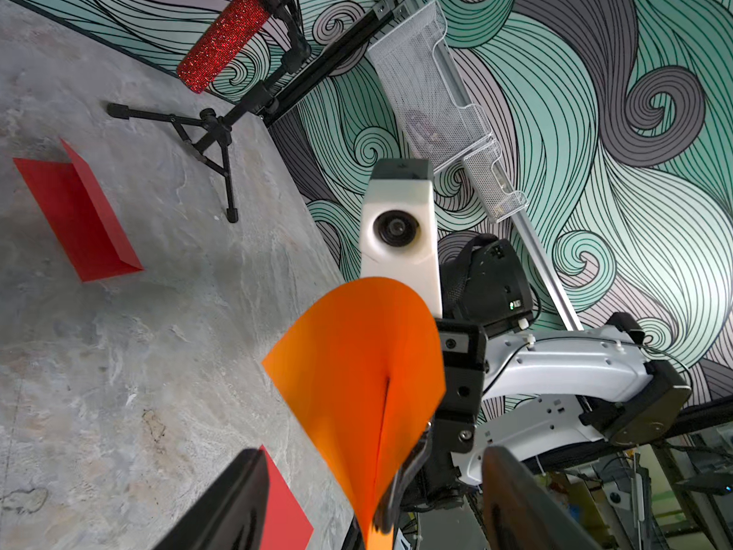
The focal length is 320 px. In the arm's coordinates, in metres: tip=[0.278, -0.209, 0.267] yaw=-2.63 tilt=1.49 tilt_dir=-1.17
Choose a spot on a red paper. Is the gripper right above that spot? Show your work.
Red paper: pixel (65, 188)
Where the gripper would land: (348, 473)
Offset right in the picture ~ -0.169 m
Offset up in the picture ~ 0.260 m
Picture right, in the arm's axes = (cos(yaw), sin(yaw)) = (cos(-2.63), sin(-2.63)) = (-0.872, -0.490)
Picture up, in the arm's axes = (-sin(yaw), cos(yaw)) = (0.490, -0.872)
Move = offset right * picture right + offset up * picture up = -0.169 * (-0.872, -0.490) + 0.260 * (0.490, -0.872) = (0.275, -0.144) m
New position = tip + move = (0.278, -0.209) + (0.275, -0.144) = (0.553, -0.353) m
Distance to move = sqrt(0.275**2 + (-0.144)**2) = 0.310 m
Lined up (within 0.02 m)? 0.310 >= 0.02, so no
